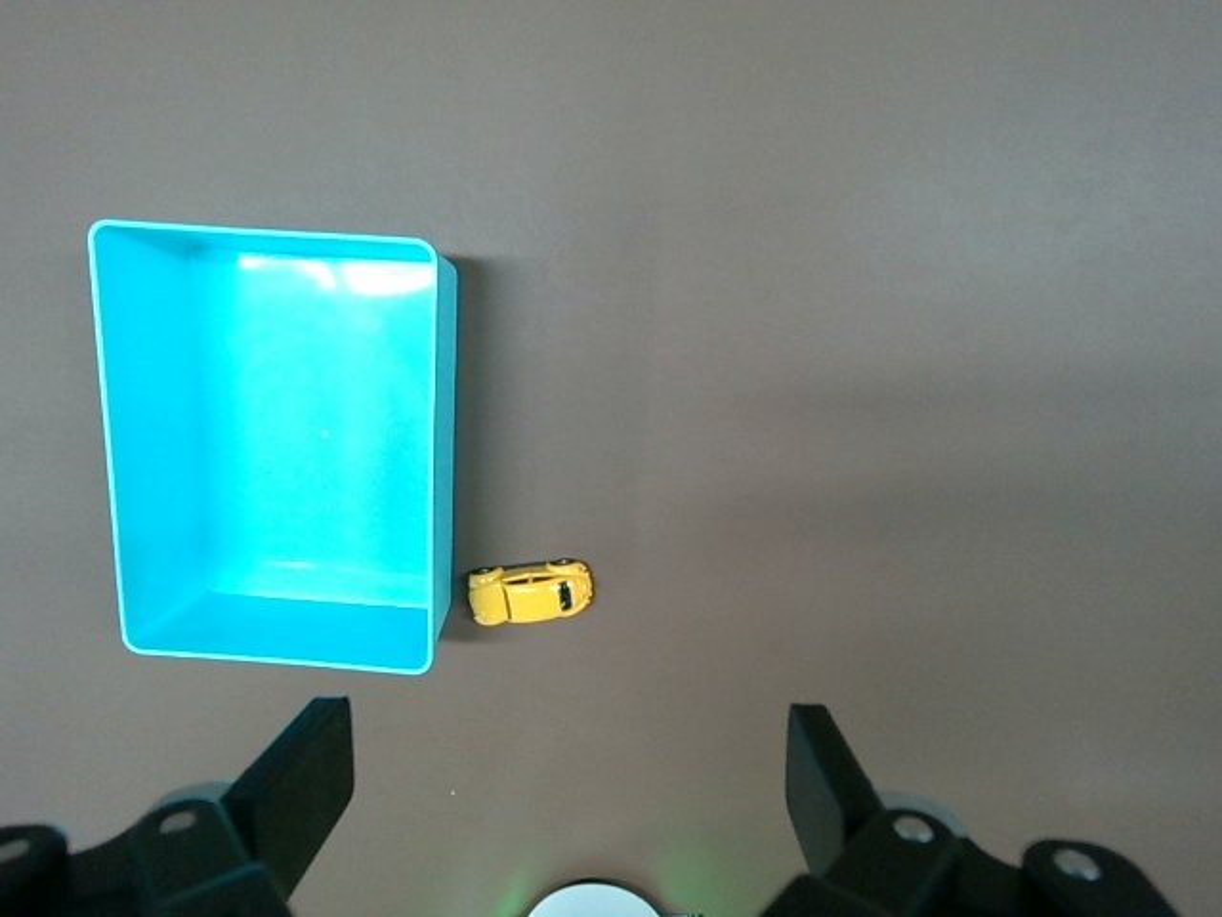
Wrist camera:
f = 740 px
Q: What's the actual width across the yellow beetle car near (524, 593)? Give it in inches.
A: about 1.9 in
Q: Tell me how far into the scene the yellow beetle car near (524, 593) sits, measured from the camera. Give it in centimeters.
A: about 62.2 cm
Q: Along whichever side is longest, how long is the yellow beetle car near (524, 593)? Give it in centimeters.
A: about 10.4 cm
